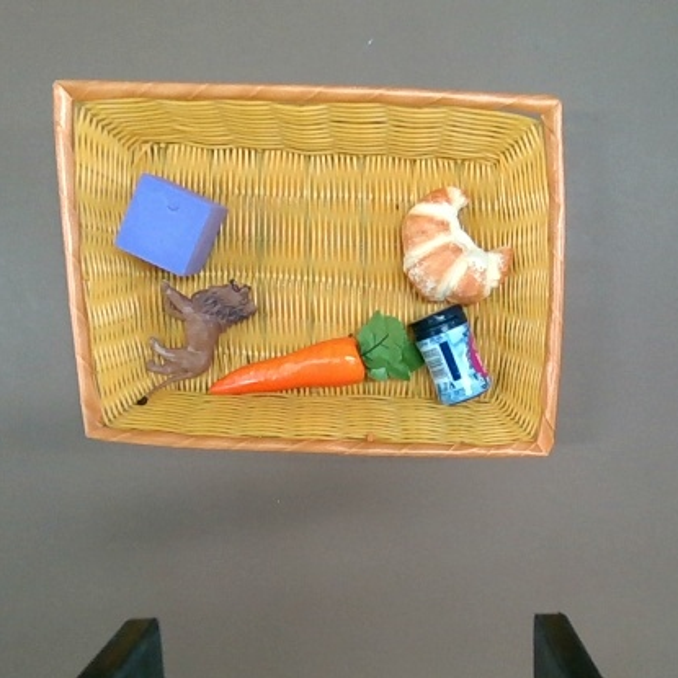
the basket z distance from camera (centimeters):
54.4
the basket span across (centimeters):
38.8
